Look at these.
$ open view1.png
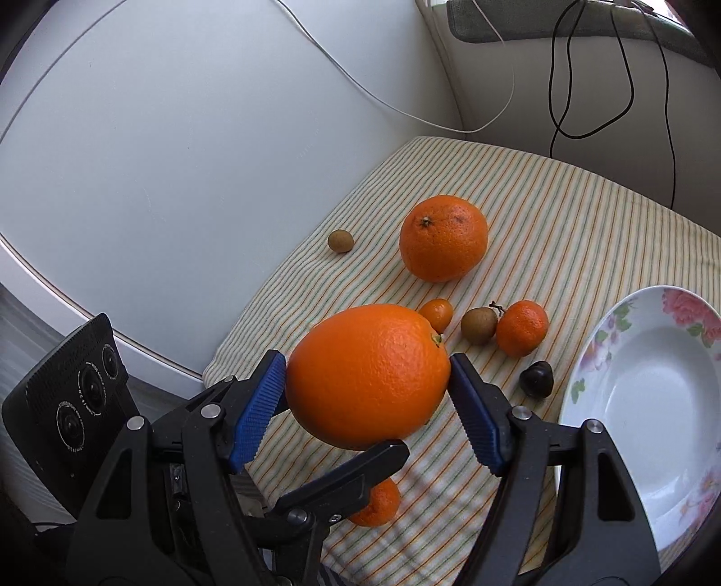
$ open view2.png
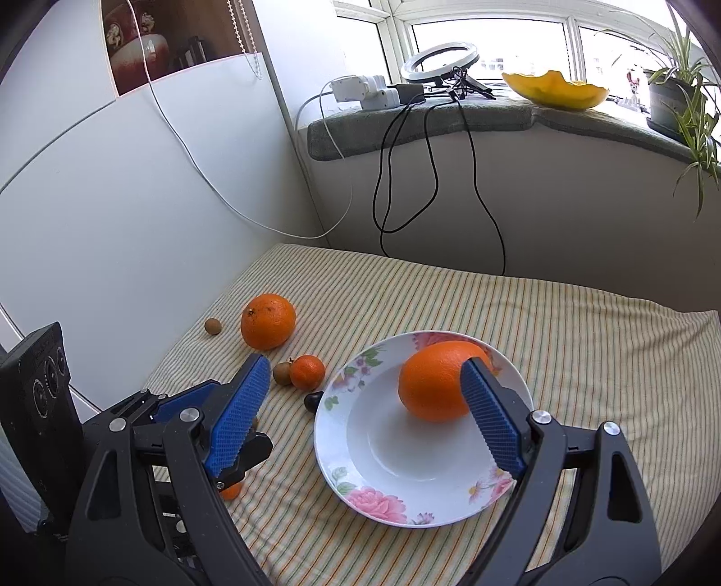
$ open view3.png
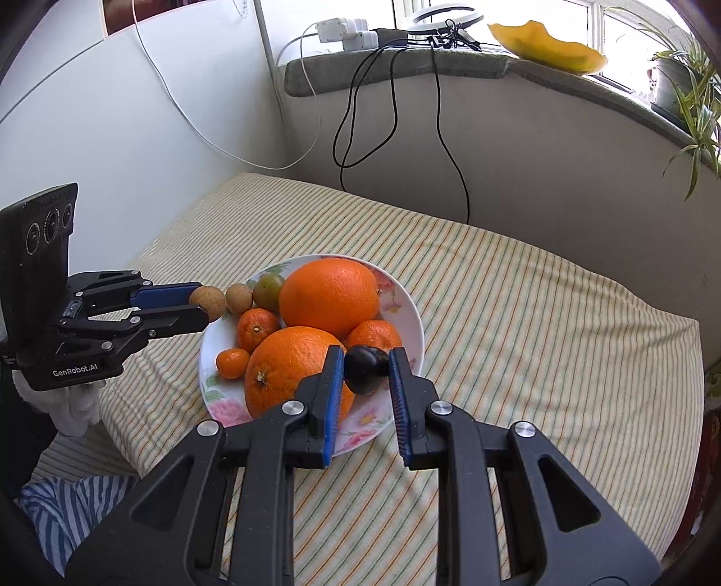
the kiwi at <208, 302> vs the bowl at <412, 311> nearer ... The kiwi.
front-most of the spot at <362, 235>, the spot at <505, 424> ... The spot at <505, 424>.
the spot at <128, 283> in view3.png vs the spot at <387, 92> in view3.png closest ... The spot at <128, 283> in view3.png.
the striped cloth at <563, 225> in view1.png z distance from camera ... 194 millimetres.
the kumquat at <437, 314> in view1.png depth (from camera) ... 192 millimetres.
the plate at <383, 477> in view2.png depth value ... 181 millimetres.
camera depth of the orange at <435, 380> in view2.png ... 187 millimetres.
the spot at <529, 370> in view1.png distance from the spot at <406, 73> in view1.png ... 415 millimetres.
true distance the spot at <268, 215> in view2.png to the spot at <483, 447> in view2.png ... 521 millimetres.
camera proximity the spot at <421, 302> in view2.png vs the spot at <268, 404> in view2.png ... The spot at <268, 404> in view2.png.
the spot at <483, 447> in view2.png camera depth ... 179 millimetres.
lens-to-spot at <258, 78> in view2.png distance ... 407 millimetres.
